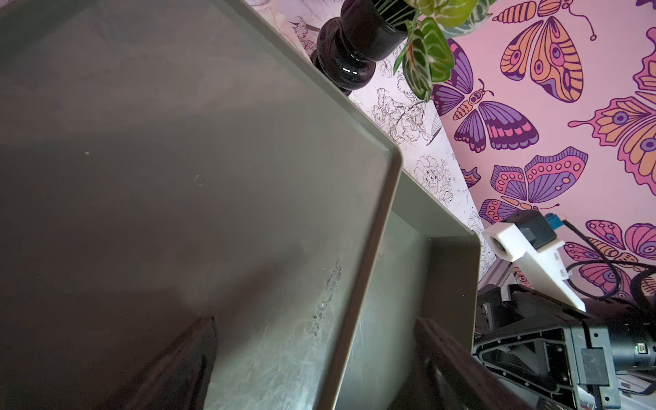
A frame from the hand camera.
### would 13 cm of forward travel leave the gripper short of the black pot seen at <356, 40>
Yep.

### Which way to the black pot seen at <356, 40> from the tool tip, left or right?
right

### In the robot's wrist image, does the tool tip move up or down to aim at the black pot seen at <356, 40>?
up

